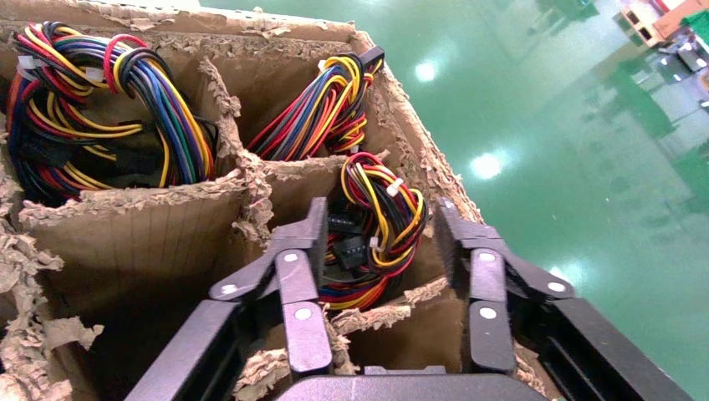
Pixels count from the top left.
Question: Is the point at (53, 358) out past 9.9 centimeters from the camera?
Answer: Yep

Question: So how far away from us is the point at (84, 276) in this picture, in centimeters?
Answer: Approximately 18.4 centimeters

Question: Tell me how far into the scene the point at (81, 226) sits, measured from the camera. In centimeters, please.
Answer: Approximately 14.4 centimeters

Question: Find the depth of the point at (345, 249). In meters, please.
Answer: Approximately 0.226 meters

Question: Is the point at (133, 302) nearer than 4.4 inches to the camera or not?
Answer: Nope

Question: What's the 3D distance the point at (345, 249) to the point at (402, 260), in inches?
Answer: Approximately 1.8 inches

